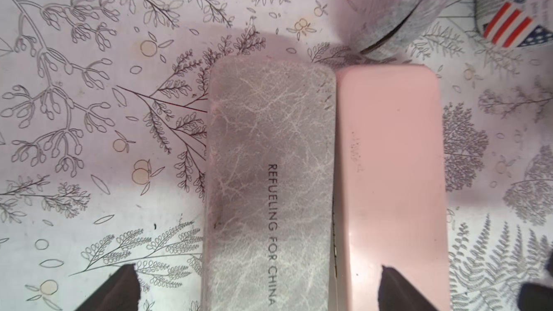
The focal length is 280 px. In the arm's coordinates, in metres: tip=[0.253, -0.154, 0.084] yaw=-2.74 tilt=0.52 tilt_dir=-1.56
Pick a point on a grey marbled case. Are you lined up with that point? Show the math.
Grey marbled case: pixel (269, 183)
Spot straight below the gripper: (246, 226)
Gap right in the image ~ 0.011 m
Gap up in the image ~ 0.020 m
Image right, in the arm's axes = (cos(yaw), sin(yaw)) = (cos(-2.74), sin(-2.74)) = (-0.920, -0.391)
Image up, in the arm's axes = (-sin(yaw), cos(yaw)) = (0.391, -0.920)
Move = gap right * image right + gap up * image up = 0.011 * (-0.920, -0.391) + 0.020 * (0.391, -0.920) = (-0.002, -0.023) m
New position = tip + move = (0.253, -0.154) + (-0.002, -0.023) = (0.251, -0.177) m
Length of the move = sqrt((-0.002)**2 + (-0.023)**2) = 0.023 m
Lined up (within 0.02 m)? 0.023 >= 0.02, so no
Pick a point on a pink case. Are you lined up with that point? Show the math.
Pink case: pixel (389, 163)
Spot straight below the gripper: (246, 226)
Gap right in the image ~ 0.082 m
Gap up in the image ~ 0.027 m
Image right, in the arm's axes = (cos(yaw), sin(yaw)) = (cos(-2.74), sin(-2.74)) = (-0.920, -0.391)
Image up, in the arm's axes = (-sin(yaw), cos(yaw)) = (0.391, -0.920)
Move = gap right * image right + gap up * image up = 0.082 * (-0.920, -0.391) + 0.027 * (0.391, -0.920) = (-0.065, -0.057) m
New position = tip + move = (0.253, -0.154) + (-0.065, -0.057) = (0.188, -0.211) m
Length of the move = sqrt((-0.065)**2 + (-0.057)**2) = 0.086 m
Lined up (within 0.02 m)? 0.086 >= 0.02, so no
